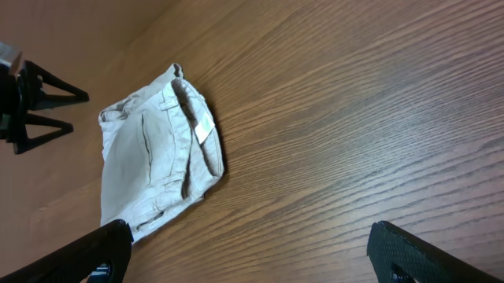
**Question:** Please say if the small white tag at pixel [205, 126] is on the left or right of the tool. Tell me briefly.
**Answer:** Left.

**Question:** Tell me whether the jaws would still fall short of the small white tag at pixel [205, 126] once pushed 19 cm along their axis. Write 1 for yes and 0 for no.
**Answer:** 1

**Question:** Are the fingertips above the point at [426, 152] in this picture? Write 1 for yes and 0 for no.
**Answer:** 0.

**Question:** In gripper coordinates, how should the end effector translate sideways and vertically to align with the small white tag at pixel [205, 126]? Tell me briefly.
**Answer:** Shift 7.9 cm left and 9.1 cm down.

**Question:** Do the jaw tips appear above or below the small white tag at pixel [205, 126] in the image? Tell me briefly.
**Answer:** In the image, the jaw tips are below the small white tag at pixel [205, 126].

